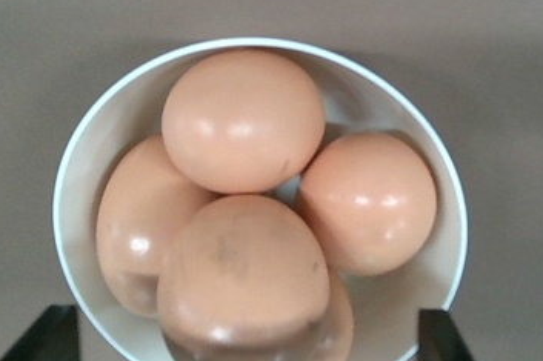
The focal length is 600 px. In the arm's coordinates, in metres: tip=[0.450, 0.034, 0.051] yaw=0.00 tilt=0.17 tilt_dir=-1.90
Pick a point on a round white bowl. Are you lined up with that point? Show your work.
Round white bowl: at (82, 195)
Spot straight below the gripper: (253, 323)
Gap right in the picture ≈ -0.050 m
Gap up in the picture ≈ 0.032 m
Picture right, in the arm's axes = (cos(yaw), sin(yaw)) = (cos(0.00), sin(0.00)) = (1.000, 0.000)
Picture up, in the arm's axes = (-sin(yaw), cos(yaw)) = (0.000, 1.000)
Move = gap right × picture right + gap up × picture up = -0.050 × (1.000, 0.000) + 0.032 × (0.000, 1.000) = (-0.050, 0.032) m
Goal = tip + move = (0.450, 0.034) + (-0.050, 0.032) = (0.400, 0.066) m
Length of the move = √((-0.050)² + 0.032²) = 0.059 m
Lined up (within 0.02 m)? 0.059 ≥ 0.02, so no
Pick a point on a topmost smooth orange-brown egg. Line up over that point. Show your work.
Topmost smooth orange-brown egg: at (243, 120)
Spot straight below the gripper: (253, 323)
Gap right in the picture ≈ -0.001 m
Gap up in the picture ≈ 0.058 m
Picture right, in the arm's axes = (cos(yaw), sin(yaw)) = (cos(0.00), sin(0.00)) = (1.000, 0.000)
Picture up, in the arm's axes = (-sin(yaw), cos(yaw)) = (0.000, 1.000)
Move = gap right × picture right + gap up × picture up = -0.001 × (1.000, 0.000) + 0.058 × (0.000, 1.000) = (-0.001, 0.058) m
Goal = tip + move = (0.450, 0.034) + (-0.001, 0.058) = (0.449, 0.092) m
Length of the move = √((-0.001)² + 0.058²) = 0.058 m
Lined up before the move (within 0.02 m)? 0.058 ≥ 0.02, so no
